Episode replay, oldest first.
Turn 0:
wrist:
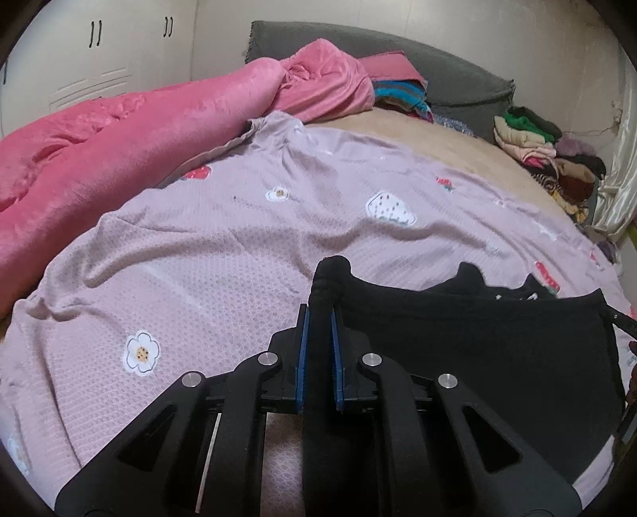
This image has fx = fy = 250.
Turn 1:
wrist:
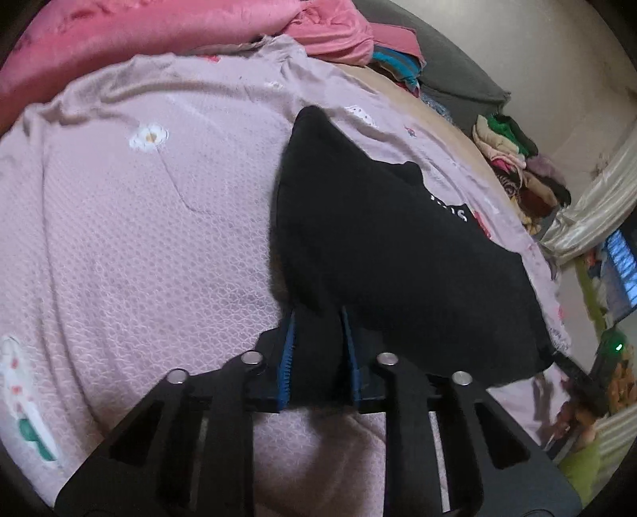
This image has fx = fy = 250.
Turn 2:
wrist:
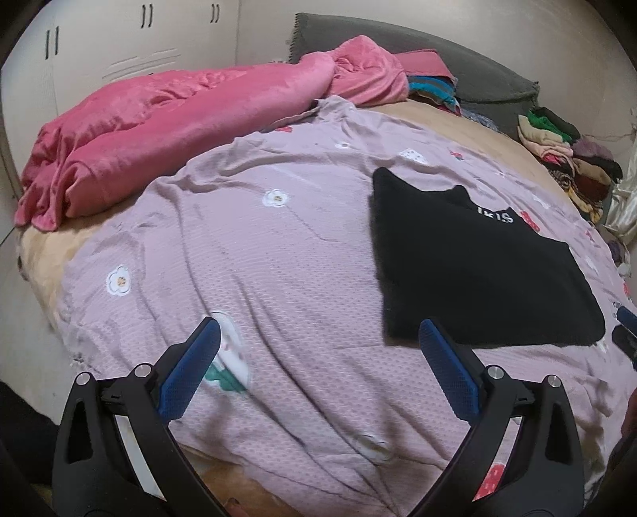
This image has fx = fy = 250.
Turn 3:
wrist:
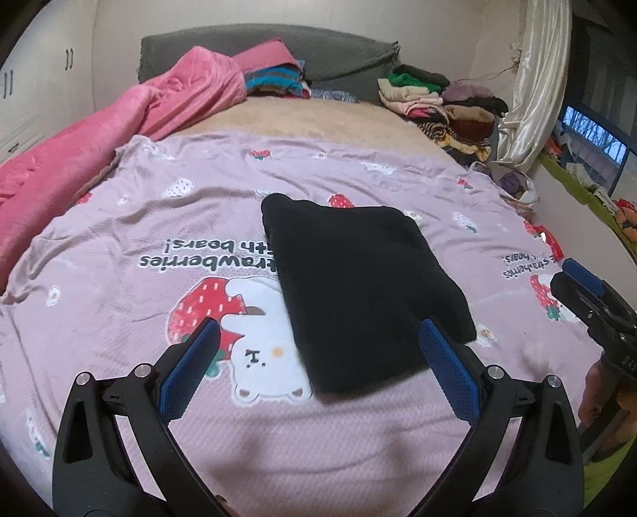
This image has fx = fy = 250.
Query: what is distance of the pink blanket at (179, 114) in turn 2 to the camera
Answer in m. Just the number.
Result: 0.331
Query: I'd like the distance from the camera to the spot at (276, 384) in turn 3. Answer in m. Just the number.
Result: 0.195
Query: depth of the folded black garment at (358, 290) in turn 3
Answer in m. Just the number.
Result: 0.217
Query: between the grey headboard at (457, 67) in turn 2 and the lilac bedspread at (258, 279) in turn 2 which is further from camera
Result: grey headboard
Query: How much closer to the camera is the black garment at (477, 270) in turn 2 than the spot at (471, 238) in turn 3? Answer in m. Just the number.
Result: 0.192
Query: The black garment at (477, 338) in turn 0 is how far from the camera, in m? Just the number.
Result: 0.143
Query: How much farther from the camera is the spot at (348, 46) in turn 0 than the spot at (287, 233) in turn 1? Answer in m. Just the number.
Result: 1.176
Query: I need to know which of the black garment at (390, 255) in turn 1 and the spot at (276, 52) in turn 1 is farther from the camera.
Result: spot at (276, 52) in turn 1
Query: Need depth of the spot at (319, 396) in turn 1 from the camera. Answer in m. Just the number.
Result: 0.099
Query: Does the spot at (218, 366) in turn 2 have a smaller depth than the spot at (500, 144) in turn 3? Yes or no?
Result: Yes
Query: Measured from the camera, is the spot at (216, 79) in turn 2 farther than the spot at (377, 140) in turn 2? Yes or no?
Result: Yes
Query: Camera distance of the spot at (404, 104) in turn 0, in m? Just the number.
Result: 1.201
